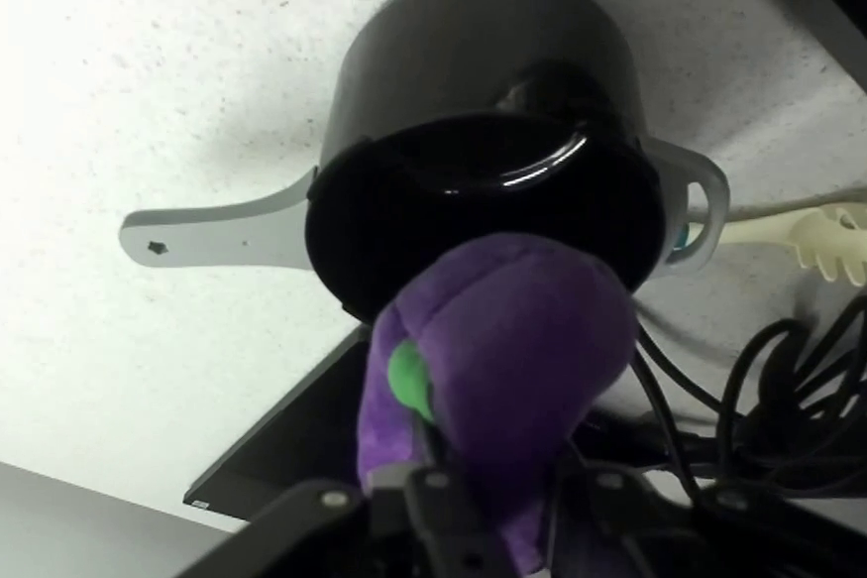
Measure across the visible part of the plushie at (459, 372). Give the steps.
Physical size ≈ 5.1 cm
Edges: (372, 335), (578, 424)
Size in the image = √((578 − 372)² + (424 − 335)²) = 224 px
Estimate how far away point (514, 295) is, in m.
0.143
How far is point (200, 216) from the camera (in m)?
0.255
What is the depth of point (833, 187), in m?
0.298
